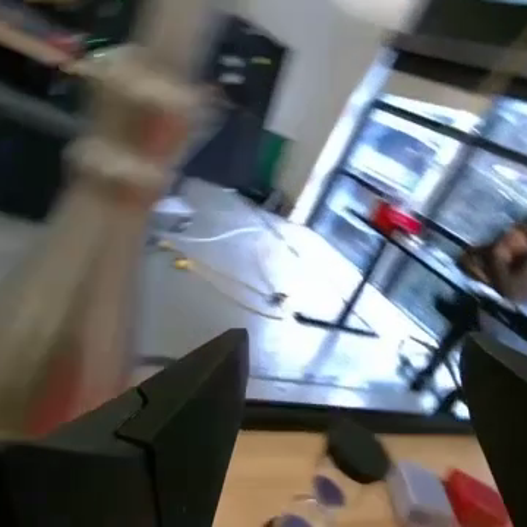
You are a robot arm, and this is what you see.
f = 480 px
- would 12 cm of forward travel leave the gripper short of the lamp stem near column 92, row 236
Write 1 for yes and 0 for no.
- 0
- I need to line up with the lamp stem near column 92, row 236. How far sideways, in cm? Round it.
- Left 8 cm
